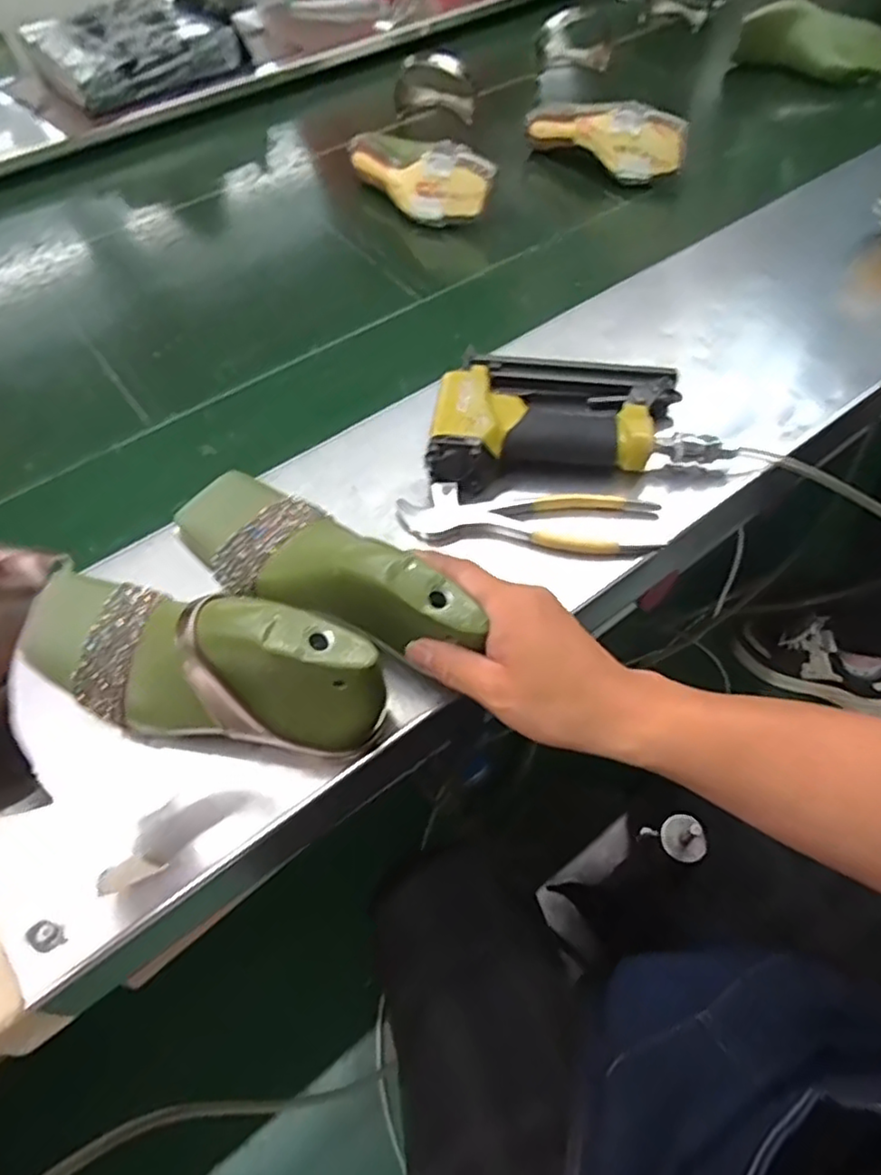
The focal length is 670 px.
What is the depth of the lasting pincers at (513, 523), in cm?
50.0
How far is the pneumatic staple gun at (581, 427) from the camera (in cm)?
53.6
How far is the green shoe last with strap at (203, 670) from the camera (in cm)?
38.5
